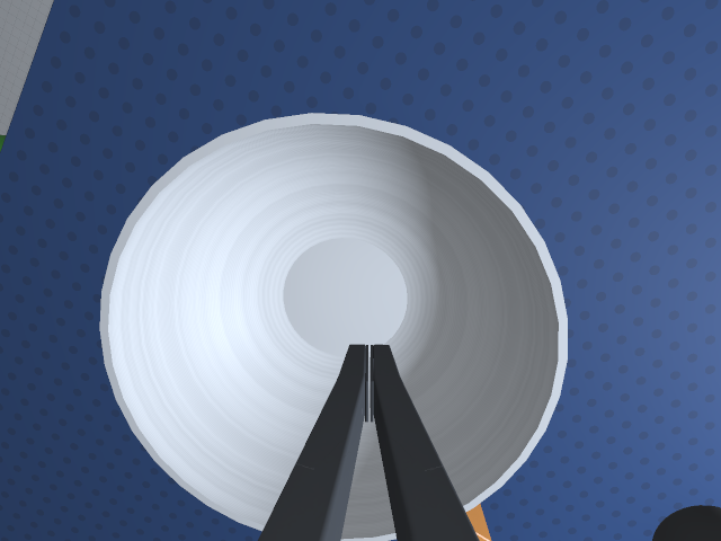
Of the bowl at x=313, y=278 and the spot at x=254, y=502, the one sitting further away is the bowl at x=313, y=278.
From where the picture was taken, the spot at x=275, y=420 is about 7.4 in away.
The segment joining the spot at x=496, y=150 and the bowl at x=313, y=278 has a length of 4.2 in.
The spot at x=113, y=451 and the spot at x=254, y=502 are 5.1 in apart.
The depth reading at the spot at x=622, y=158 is 6.9 in.
